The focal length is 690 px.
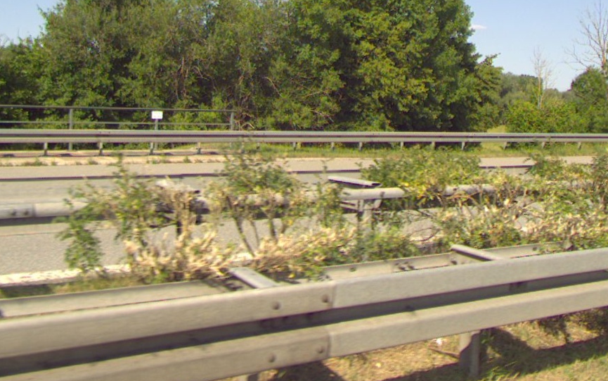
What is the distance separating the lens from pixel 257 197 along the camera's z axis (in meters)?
4.05

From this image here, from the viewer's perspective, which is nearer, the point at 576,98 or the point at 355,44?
the point at 355,44

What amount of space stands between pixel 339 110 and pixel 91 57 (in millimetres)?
13891

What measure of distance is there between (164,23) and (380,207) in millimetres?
27059

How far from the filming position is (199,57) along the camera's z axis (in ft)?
109

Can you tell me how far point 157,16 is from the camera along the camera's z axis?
3100 cm

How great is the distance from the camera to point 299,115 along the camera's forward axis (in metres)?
32.2

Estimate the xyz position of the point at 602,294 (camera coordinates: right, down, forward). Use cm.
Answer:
(156, 51, 377)

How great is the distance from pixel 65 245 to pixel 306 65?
31550 millimetres

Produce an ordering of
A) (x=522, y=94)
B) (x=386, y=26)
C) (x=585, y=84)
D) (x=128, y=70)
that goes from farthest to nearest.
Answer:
(x=585, y=84), (x=522, y=94), (x=386, y=26), (x=128, y=70)

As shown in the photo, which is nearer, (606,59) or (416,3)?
(416,3)

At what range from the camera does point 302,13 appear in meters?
32.8

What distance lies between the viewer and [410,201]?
5145 millimetres

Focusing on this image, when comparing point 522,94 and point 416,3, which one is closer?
point 416,3

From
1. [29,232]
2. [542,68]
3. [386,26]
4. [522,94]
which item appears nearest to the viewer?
[29,232]

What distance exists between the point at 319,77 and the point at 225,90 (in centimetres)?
470

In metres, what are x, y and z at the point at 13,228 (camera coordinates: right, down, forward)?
(-1.64, 0.21, 3.87)

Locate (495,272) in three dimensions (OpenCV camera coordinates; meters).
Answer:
(0.87, 0.35, 3.25)

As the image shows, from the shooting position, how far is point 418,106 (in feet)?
130

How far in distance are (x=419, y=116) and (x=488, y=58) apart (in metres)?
16.2

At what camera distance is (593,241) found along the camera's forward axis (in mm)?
4014

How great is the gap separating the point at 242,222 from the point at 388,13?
35.0 meters

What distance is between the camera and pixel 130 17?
30.8 meters
